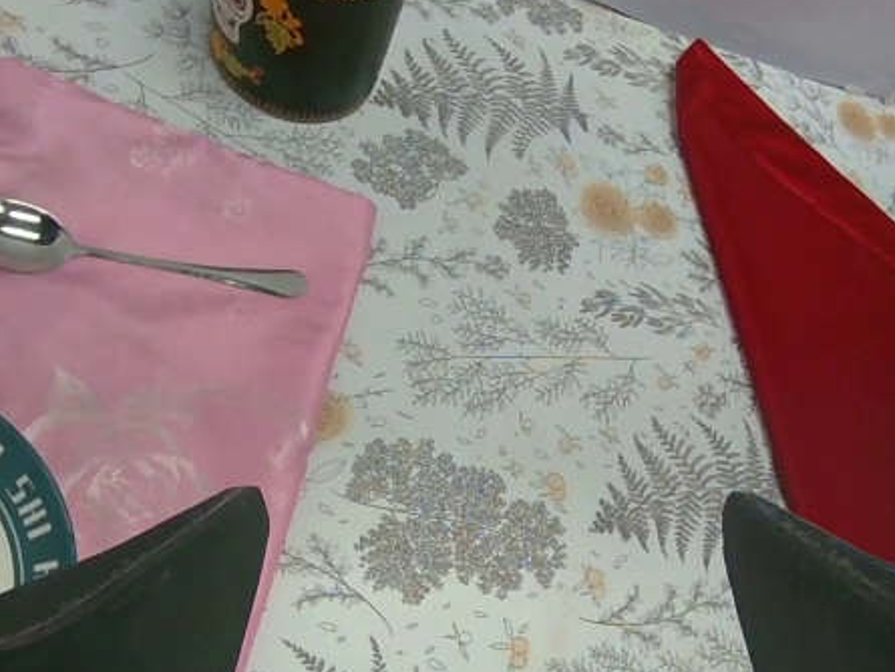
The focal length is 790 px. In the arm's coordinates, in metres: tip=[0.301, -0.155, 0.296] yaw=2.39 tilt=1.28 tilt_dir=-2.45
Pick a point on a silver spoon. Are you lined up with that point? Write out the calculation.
Silver spoon: pixel (17, 236)
Going straight down, the gripper lands at: (272, 639)
Error right in the image ≈ -0.143 m
Error up in the image ≈ 0.175 m
Image right, in the arm's axes = (cos(yaw), sin(yaw)) = (cos(2.39), sin(2.39)) = (-0.731, 0.683)
Image up, in the arm's axes = (-sin(yaw), cos(yaw)) = (-0.683, -0.731)
Move = error right · image right + error up · image up = -0.143 · (-0.731, 0.683) + 0.175 · (-0.683, -0.731) = (-0.015, -0.226) m
New position = tip + move = (0.301, -0.155) + (-0.015, -0.226) = (0.286, -0.381) m
Length of the move = √((-0.015)² + (-0.226)²) = 0.226 m
Lined up (within 0.02 m)? 0.226 ≥ 0.02, so no
